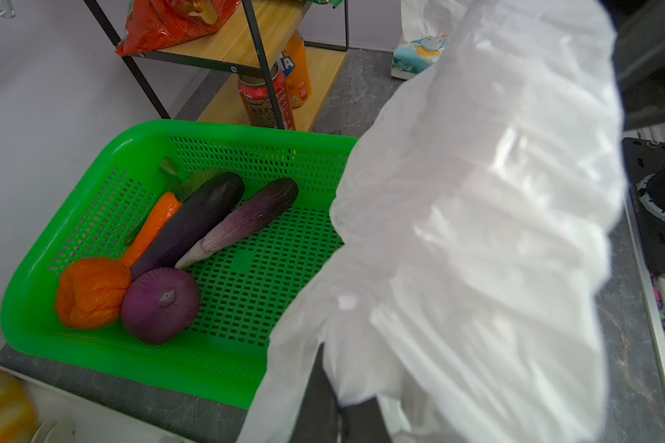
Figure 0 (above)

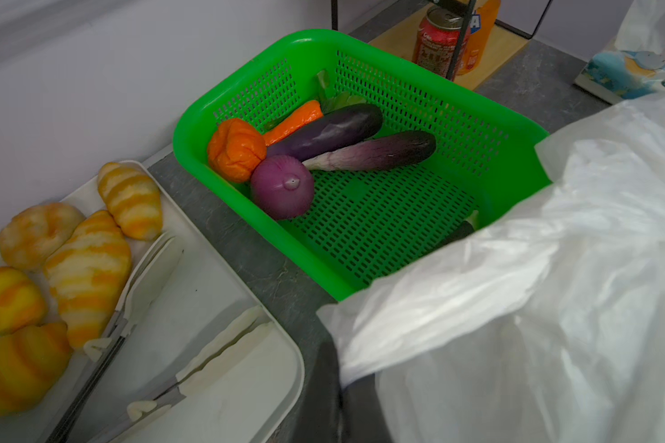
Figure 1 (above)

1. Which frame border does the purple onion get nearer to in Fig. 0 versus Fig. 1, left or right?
Left
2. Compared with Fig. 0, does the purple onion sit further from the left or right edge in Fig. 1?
Left
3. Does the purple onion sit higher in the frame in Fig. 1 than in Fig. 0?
Yes
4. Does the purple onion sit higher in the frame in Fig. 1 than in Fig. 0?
Yes
